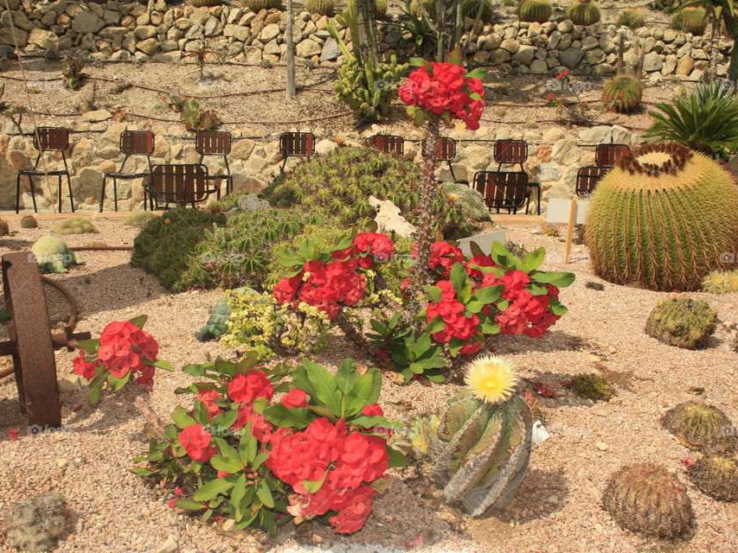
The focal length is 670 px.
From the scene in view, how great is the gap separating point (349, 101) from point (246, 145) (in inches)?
90.4

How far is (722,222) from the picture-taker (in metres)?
5.66

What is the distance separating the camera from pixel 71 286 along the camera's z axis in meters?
5.63

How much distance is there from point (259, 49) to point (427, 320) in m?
13.0

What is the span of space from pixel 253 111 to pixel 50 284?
8361 mm

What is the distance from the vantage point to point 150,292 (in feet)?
18.3

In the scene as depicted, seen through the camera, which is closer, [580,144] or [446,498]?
[446,498]

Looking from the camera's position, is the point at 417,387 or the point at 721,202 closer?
the point at 417,387

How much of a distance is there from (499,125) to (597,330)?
7.90 metres

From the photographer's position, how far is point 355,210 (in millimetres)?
6616

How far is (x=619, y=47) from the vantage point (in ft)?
47.6

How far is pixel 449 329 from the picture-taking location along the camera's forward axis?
11.5ft

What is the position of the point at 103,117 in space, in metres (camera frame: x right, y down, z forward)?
(-4.88, -2.92, 12.38)

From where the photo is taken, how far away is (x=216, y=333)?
4532 millimetres

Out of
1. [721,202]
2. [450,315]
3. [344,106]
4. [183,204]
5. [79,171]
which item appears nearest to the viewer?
[450,315]

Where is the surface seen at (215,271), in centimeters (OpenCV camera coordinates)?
(-126, -4, 553)

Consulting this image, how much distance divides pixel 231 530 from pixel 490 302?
162 centimetres

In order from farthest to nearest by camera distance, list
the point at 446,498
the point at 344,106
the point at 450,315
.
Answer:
the point at 344,106 → the point at 450,315 → the point at 446,498

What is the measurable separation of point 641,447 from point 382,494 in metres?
1.38

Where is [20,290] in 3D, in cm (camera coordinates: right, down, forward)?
(-155, 6, 299)

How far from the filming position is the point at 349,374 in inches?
98.4

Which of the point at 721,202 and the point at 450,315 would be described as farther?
the point at 721,202

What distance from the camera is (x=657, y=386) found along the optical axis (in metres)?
4.05
